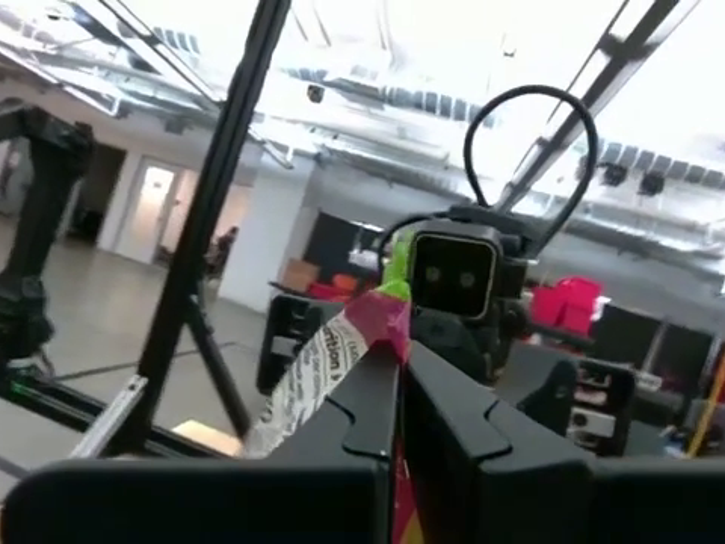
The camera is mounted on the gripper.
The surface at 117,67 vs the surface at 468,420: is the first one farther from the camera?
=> yes
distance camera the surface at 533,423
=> 7 centimeters
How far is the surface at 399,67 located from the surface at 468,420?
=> 411 centimeters
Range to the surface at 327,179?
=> 504 centimeters
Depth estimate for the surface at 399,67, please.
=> 384 centimeters
